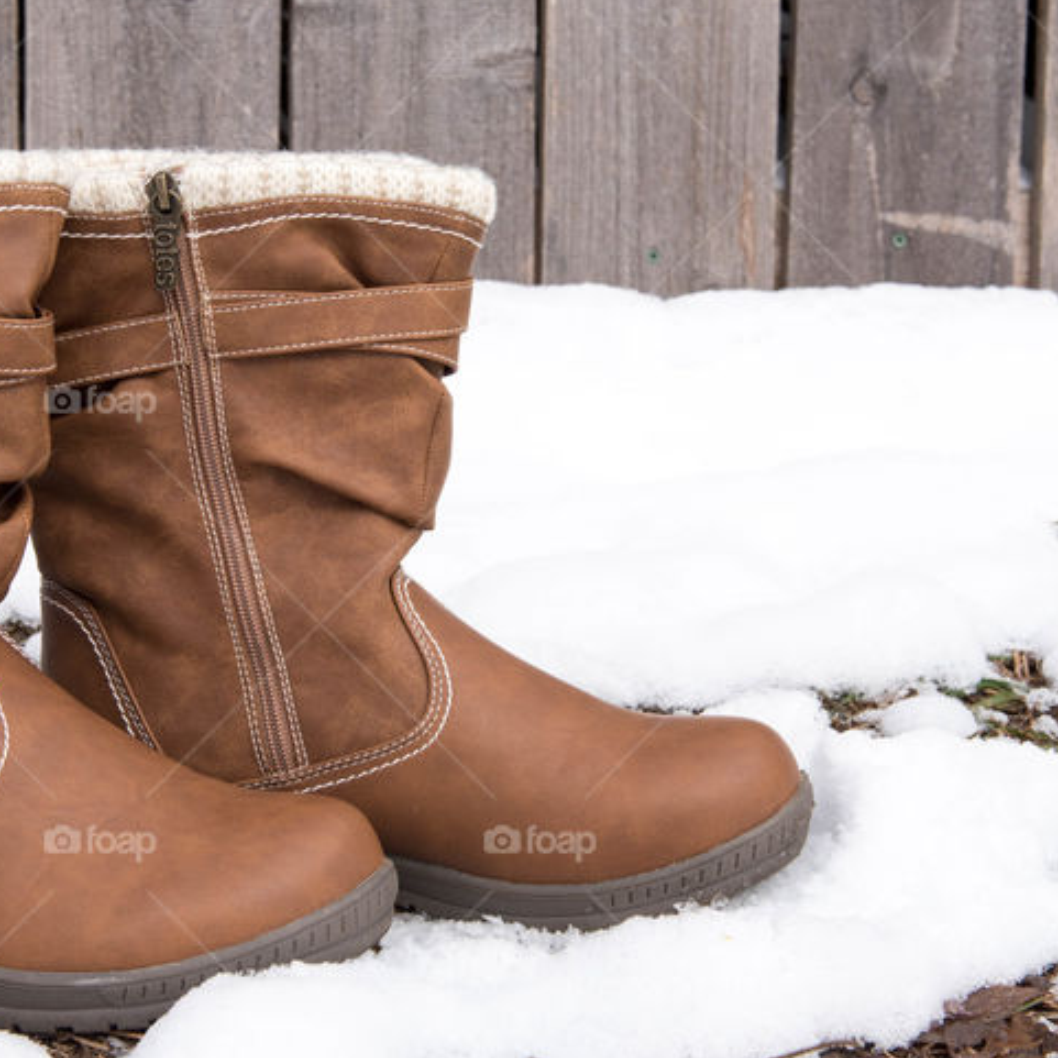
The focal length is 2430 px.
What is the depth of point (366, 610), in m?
0.83
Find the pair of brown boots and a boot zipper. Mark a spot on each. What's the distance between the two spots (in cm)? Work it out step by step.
Pair of brown boots: at (161, 559), depth ≈ 83.2 cm
Boot zipper: at (221, 480), depth ≈ 82.2 cm
Gap in the image plane ≈ 3.5 cm
Depth gap = 83.2 - 82.2 = 1.0 cm
Distance = √(gap in the image plane² + depth gap²) = √(3.5² + 1.0²) = 3.6 cm
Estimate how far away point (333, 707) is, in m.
0.84
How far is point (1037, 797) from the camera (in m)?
0.87
